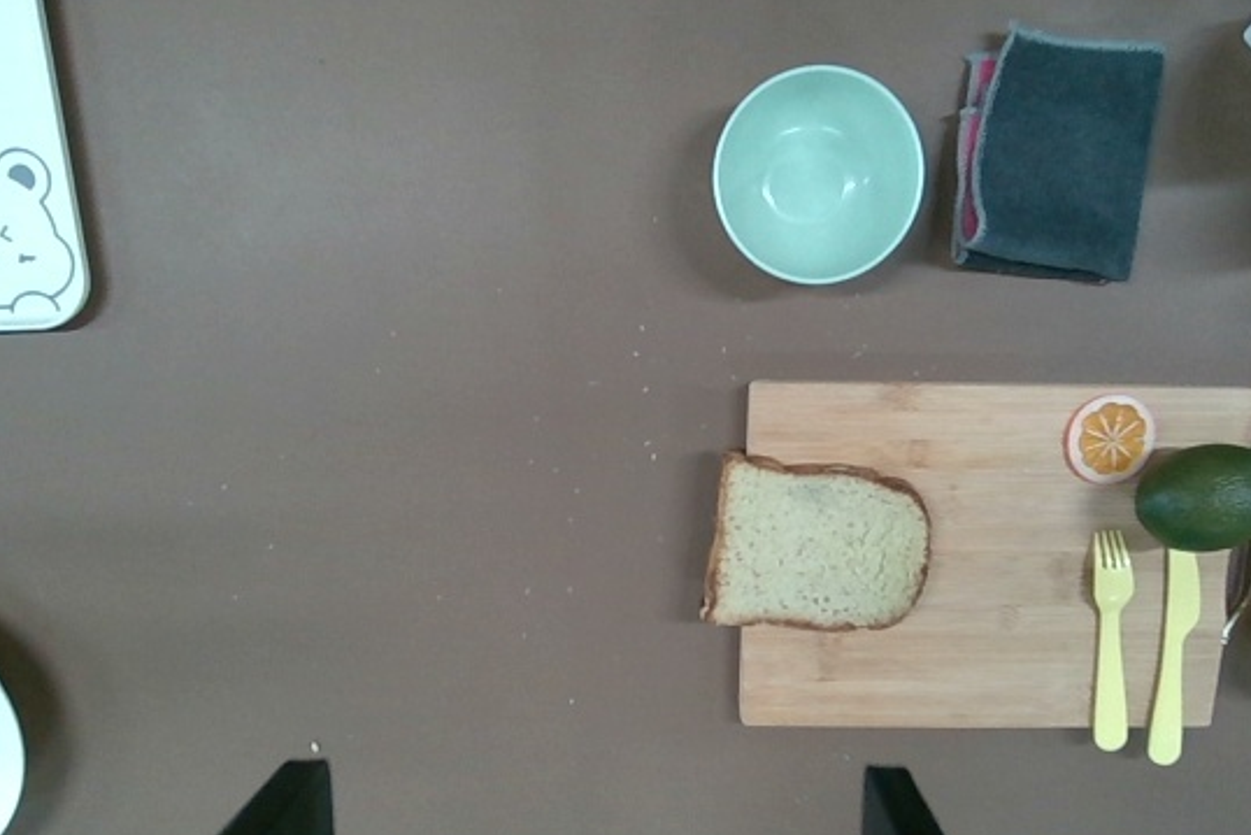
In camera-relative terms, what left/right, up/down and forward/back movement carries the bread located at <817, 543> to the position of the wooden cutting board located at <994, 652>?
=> 126 mm to the right, 78 mm down and 34 mm forward
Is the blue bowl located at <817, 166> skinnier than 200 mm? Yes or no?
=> yes
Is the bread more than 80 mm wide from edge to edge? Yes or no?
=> yes
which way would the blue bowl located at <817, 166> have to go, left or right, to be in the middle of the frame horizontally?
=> left
